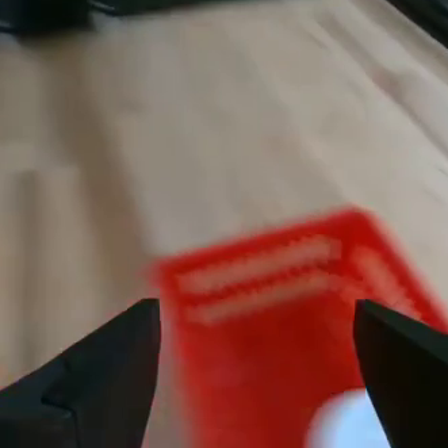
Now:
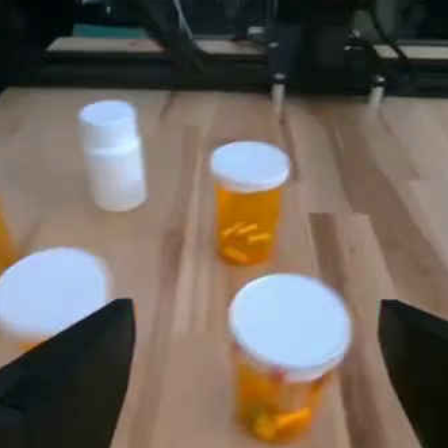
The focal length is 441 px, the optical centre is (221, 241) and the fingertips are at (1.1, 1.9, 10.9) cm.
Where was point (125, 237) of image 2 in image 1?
out of view
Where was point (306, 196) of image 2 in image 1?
[13, 156]
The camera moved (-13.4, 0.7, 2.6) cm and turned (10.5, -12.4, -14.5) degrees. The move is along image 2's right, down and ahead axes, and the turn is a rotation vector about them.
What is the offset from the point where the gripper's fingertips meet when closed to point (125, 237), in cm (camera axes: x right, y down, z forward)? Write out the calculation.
Same point in image 1: out of view, so can't triangulate
Estimated depth ≈ 30.2 cm
Right of the camera = (x − centre x) × depth ÷ focal length = (125 − 221) × 30.2 ÷ 441 = -6.6 cm
Down from the camera = (y − centre y) × depth ÷ focal length = (237 − 241) × 30.2 ÷ 441 = -0.3 cm
Offset = (right, down, depth) − fingertips = (-6.6, -0.3, 30.2) − (1.1, 1.9, 10.9) = (-7.7, -2.2, 19.3) cm
Would closing now pinch that exact spot? no
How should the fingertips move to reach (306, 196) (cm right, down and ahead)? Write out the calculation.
Same point in image 1: (13, 156)
Lens distortion: small
Corrected for the turn = (13, 156) rotated by (-10.5, 12.4, 14.5) degrees = (138, 207)
Shift in x = 138 − 306 = -168 px
Pixels from centre = 138 − 221 = -83 px
Depth = (focal length × move right − pixels from centre × move ahead) ÷ shift = (441 × (-13.4) − (-83) × 2.6) ÷ (-168) = (-5909.4 − (-215.8)) ÷ (-168) = -5693.6 ÷ (-168) = 33.9 cm
Right of the camera = (x − centre x) × depth ÷ focal length = (306 − 221) × 33.9 ÷ 441 = 6.5 cm
Down from the camera = (y − centre y) × depth ÷ focal length = (196 − 241) × 33.9 ÷ 441 = -3.5 cm
Offset = (right, down, depth) − fingertips = (6.5, -3.5, 33.9) − (1.1, 1.9, 10.9) = (5.4, -5.4, 23.0) cm
Would closing now pinch that exact spot? no
